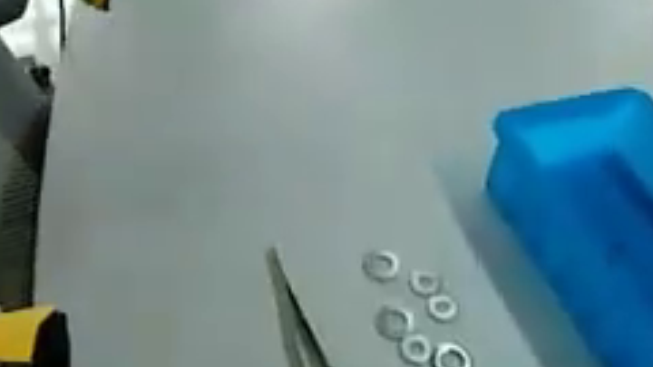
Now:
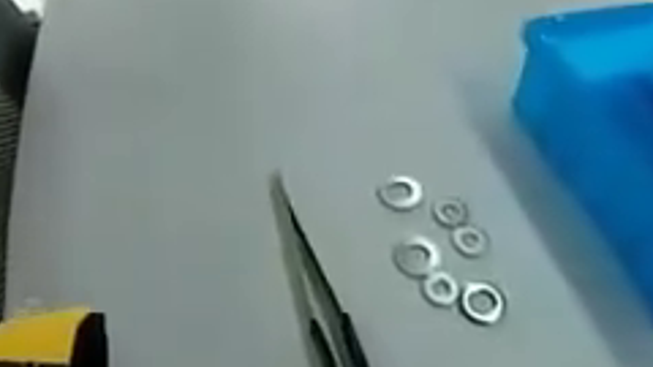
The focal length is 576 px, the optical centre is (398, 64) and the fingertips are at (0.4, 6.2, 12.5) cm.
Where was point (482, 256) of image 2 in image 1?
[453, 321]
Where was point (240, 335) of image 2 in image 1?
out of view
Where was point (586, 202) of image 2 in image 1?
[548, 275]
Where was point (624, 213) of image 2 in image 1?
[582, 285]
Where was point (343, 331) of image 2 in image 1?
out of view
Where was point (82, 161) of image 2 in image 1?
[96, 232]
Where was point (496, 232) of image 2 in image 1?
[466, 300]
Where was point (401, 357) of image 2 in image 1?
out of view
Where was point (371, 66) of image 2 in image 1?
[357, 147]
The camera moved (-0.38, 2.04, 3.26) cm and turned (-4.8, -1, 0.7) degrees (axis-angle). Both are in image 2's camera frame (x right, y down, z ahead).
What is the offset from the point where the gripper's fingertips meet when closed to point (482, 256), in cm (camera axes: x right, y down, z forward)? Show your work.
Match in image 1: (453, 321)
Lens distortion: significant, but it mostly cancels in the depth
With the camera's turn undone = (453, 321) rotated by (4.8, 1, -0.7) degrees = (464, 265)
Disparity in x = 464 − 482 = -18 px
Pixels from centre = 464 − 398 = 66 px
Depth = (focal length × move right − pixels from centre × move ahead) ÷ disparity = (576 × (-0.38) − 66 × 3.26) ÷ (-18) = (-218.88 − 215.16) ÷ (-18) = -434.04 ÷ (-18) = 24.1 cm
Right of the camera ≈ 3.7 cm
Down from the camera ≈ 8.4 cm
From the fingertips = (right, down, depth) − fingertips = (3.7, 8.4, 24.1) − (0.4, 6.2, 12.5) = (3.3, 2.2, 11.6) cm
Would closing now pinch that exact spot? no
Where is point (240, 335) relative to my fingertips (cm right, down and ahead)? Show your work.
Match in image 1: out of view, so can't triangulate
Estimated depth ≈ 19.3 cm
Right of the camera ≈ -5.9 cm
Down from the camera ≈ 10.2 cm
From the fingertips = (right, down, depth) − fingertips = (-5.9, 10.2, 19.3) − (0.4, 6.2, 12.5) = (-6.3, 4.0, 6.8) cm
Would closing now pinch that exact spot? no
